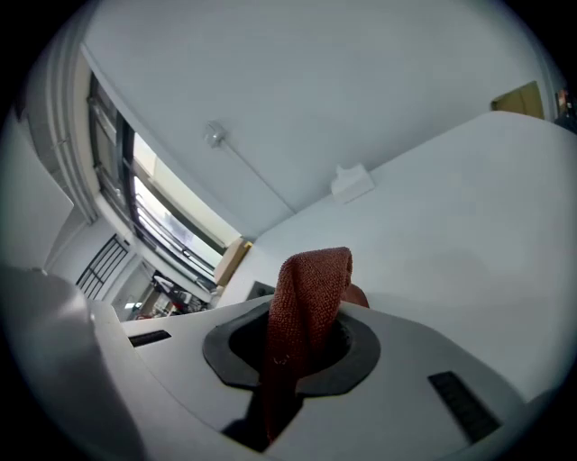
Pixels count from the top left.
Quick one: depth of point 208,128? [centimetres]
It's 42.9 centimeters away.
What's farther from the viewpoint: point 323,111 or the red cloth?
Point 323,111 is the farther one.
